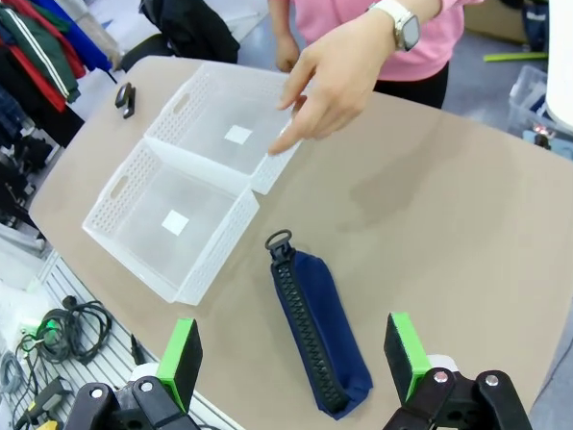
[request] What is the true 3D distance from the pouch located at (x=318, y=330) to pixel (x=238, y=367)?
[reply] 163 mm
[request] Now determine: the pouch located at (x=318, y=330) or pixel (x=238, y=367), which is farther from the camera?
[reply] pixel (x=238, y=367)
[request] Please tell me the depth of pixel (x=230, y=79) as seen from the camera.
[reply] 697 mm
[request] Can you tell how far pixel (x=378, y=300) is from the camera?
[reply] 452 mm
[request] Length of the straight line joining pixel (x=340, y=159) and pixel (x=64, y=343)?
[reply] 782 mm
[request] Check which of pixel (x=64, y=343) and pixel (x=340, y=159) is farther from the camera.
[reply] pixel (x=64, y=343)
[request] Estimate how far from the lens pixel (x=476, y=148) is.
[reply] 505 mm
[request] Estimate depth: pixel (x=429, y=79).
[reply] 726 mm
